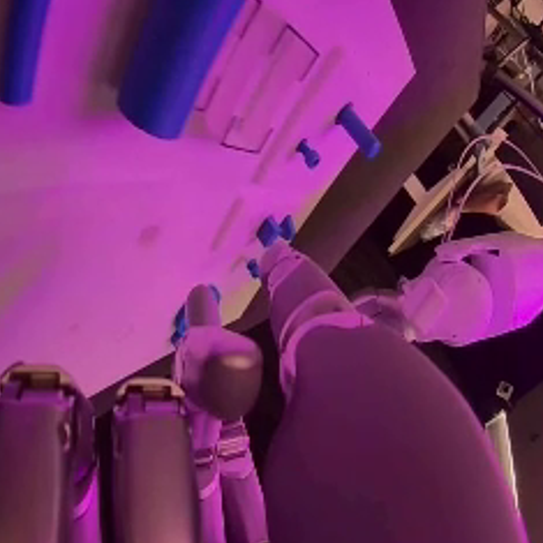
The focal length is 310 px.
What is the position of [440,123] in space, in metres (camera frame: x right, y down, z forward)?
(0.313, -0.241, 0.539)

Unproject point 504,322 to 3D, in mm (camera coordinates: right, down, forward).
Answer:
(329, 39, 366)

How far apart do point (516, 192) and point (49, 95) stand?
5.172ft

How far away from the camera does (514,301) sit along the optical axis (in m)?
0.36

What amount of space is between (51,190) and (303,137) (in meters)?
0.19

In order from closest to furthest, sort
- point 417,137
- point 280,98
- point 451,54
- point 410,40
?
point 280,98
point 410,40
point 451,54
point 417,137

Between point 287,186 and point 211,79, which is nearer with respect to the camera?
point 211,79

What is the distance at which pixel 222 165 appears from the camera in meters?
0.23

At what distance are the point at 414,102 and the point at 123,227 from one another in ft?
1.28

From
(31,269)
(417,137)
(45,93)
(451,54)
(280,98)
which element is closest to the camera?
(45,93)

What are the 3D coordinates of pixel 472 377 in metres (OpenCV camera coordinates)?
(1.814, 0.671, 2.375)

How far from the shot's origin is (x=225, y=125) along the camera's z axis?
177 millimetres

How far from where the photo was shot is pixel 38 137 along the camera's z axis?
11.4 cm

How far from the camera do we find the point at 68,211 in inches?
5.88

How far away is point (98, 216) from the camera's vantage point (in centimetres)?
16.9

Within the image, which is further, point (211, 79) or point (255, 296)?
point (255, 296)

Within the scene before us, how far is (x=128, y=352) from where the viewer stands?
0.30m

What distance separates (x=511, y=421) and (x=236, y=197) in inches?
117.25

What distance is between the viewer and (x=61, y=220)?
5.87 inches

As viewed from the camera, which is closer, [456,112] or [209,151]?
[209,151]

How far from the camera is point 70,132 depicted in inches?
4.95

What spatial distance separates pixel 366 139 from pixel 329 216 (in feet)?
0.75
